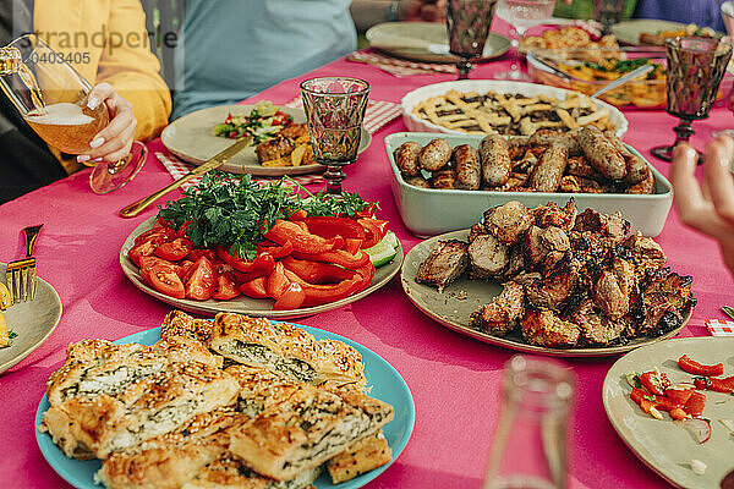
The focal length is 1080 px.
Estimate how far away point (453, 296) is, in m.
1.029
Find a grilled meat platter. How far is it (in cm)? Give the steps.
Pixel: (563, 278)
Edges: (428, 256), (695, 300)
Size in pixels = √((695 - 428)² + (300 - 256)²) = 271 px
Actual size ≈ 24.3 cm
Depth = focal length · actual size / size in pixels = 1080 · 24.3 / 271 = 96.8 cm
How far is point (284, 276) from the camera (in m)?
1.000
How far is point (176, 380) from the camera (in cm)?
81.8
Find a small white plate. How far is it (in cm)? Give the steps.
Pixel: (207, 143)
Edges: (160, 136), (366, 148)
Size in pixels = √((366 - 160)² + (148 - 136)²) = 206 px
Actual size ≈ 27.5 cm
Depth = focal length · actual size / size in pixels = 1080 · 27.5 / 206 = 144.2 cm
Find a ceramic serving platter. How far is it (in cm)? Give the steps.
Pixel: (483, 294)
Edges: (400, 276), (674, 335)
Size in pixels = √((674 - 400)² + (335 - 276)²) = 280 px
Actual size ≈ 26.6 cm
Depth = focal length · actual size / size in pixels = 1080 · 26.6 / 280 = 102.6 cm
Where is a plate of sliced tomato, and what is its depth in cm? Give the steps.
Pixel: (264, 279)
Edges: (125, 272), (401, 262)
Size in pixels = √((401 - 125)² + (272 - 262)²) = 276 px
Actual size ≈ 26.3 cm
Depth = focal length · actual size / size in pixels = 1080 · 26.3 / 276 = 102.9 cm
